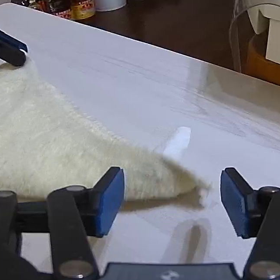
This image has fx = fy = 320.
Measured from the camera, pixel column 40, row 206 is 3.8 inches away.
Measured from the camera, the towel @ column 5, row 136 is 9.9 inches away.
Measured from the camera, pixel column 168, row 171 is 8.2 inches away.
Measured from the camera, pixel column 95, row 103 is 11.2 inches away.
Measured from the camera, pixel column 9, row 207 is 3.4 inches away.
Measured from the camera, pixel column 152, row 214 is 7.7 inches away.
